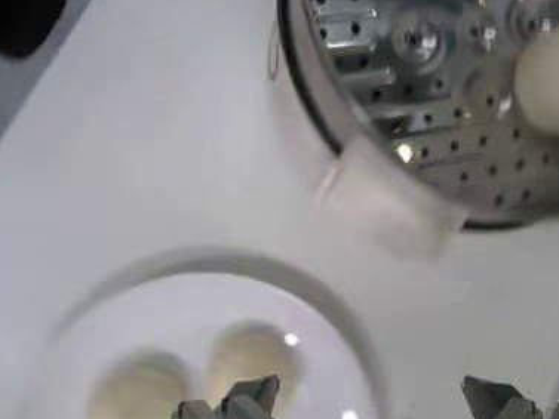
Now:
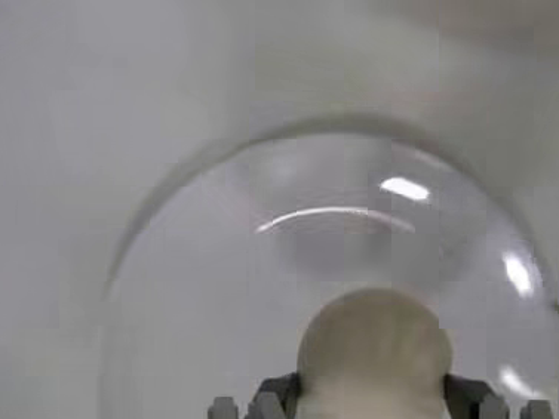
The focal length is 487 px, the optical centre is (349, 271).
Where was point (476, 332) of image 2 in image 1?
out of view
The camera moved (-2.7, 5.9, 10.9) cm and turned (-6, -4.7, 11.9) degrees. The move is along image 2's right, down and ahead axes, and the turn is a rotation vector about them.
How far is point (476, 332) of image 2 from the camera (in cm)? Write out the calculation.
Same point in image 1: out of view, so can't triangulate
Depth: about 36.2 cm
